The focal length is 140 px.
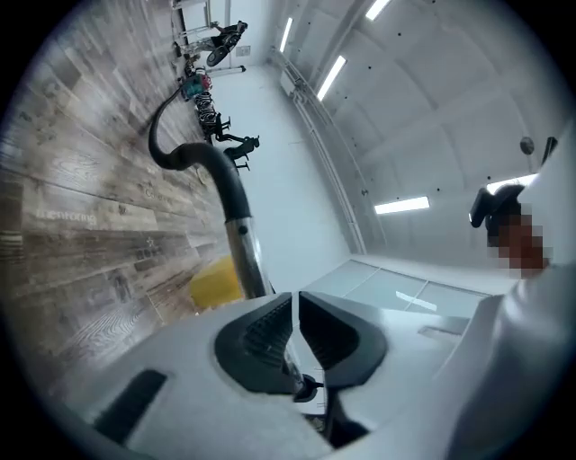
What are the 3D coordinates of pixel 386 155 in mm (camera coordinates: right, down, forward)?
(2332, -1764, 2724)

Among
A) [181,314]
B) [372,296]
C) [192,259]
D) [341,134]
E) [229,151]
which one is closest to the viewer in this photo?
[181,314]

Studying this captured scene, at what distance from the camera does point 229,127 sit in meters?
2.714

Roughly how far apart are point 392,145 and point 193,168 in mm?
3820

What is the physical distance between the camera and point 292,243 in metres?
3.531

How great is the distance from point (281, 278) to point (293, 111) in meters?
5.128

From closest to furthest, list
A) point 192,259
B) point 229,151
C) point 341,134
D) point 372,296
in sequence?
point 192,259 < point 372,296 < point 229,151 < point 341,134

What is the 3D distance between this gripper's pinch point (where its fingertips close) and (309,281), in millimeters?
3797

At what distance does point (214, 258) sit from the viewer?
917 millimetres

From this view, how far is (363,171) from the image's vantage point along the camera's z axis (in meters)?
3.592

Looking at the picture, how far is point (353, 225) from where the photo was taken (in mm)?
3515

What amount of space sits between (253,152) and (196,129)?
1698 mm

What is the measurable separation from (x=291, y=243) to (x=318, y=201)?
138.8cm

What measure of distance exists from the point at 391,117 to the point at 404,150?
0.800m

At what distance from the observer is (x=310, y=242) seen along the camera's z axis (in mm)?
3654

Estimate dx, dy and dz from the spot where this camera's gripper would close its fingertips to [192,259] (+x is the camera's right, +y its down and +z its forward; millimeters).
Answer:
(-527, 113, 502)

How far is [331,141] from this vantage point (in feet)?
12.192

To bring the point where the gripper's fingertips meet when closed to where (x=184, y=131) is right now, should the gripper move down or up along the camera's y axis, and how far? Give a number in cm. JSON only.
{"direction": "up", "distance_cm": 115.4}

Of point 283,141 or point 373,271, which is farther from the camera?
point 283,141

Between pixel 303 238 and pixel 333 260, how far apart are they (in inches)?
44.87

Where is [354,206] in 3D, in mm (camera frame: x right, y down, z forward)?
(1833, -625, 3766)

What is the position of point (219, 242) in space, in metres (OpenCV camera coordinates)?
(-0.679, 0.138, 1.191)

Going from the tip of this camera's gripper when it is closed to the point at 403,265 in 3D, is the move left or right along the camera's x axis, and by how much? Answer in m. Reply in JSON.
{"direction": "right", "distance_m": 2.271}

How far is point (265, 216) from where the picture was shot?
3.390 metres

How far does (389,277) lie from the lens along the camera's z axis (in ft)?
7.291

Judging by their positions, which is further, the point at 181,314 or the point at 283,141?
the point at 283,141

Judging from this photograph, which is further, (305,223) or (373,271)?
(305,223)
